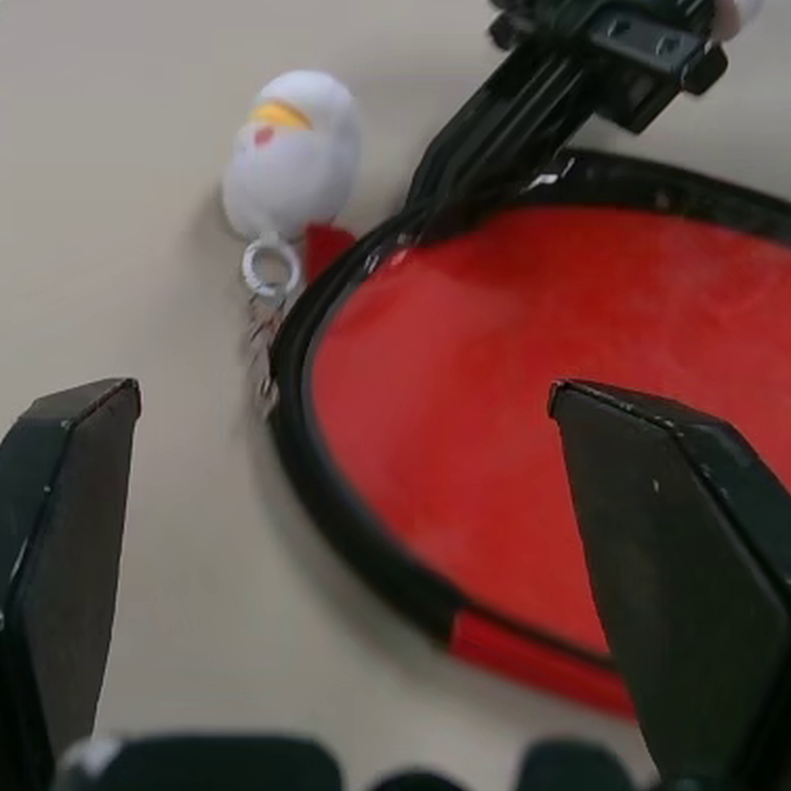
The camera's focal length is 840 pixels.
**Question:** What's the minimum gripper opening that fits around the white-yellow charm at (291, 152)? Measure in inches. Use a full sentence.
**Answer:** The breadth of the white-yellow charm at (291, 152) is about 1.9 in.

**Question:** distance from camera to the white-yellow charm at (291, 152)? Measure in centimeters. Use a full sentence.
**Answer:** From where the picture was taken, the white-yellow charm at (291, 152) is about 28.7 cm away.

